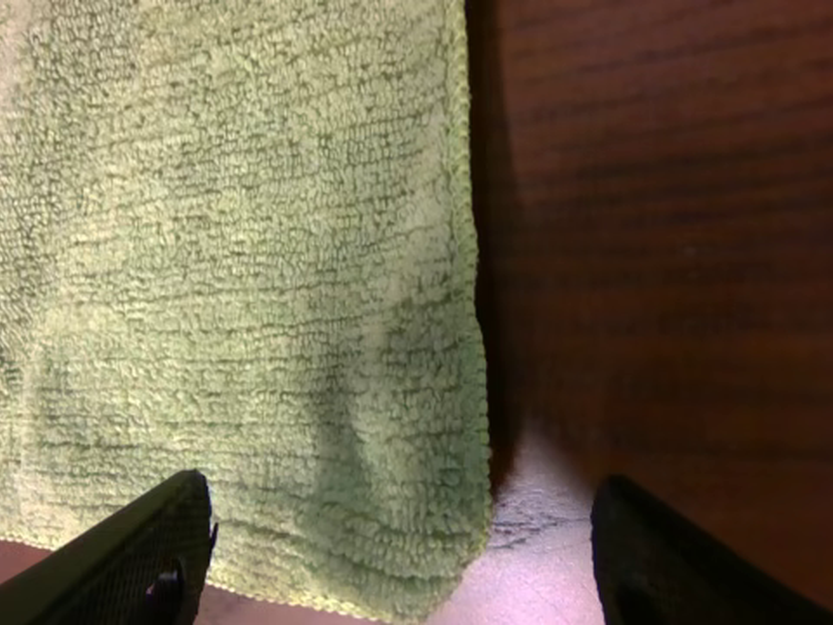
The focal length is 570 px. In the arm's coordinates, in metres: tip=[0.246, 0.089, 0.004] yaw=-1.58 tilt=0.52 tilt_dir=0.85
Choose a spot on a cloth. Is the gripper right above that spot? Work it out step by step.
Cloth: pixel (195, 261)
Where the gripper would land: (410, 501)
Offset right in the picture ≈ -0.058 m
Offset up in the picture ≈ 0.042 m
Picture right, in the arm's axes = (cos(yaw), sin(yaw)) = (cos(-1.58), sin(-1.58)) = (-0.009, -1.000)
Picture up, in the arm's axes = (-sin(yaw), cos(yaw)) = (1.000, -0.009)
Move = offset right · picture right + offset up · picture up = -0.058 · (-0.009, -1.000) + 0.042 · (1.000, -0.009) = (0.043, 0.058) m
Goal = tip + move = (0.246, 0.089) + (0.043, 0.058) = (0.289, 0.147) m
Length of the move = √(0.043² + 0.058²) = 0.072 m
Lined up (within 0.02 m)? 0.072 ≥ 0.02, so no
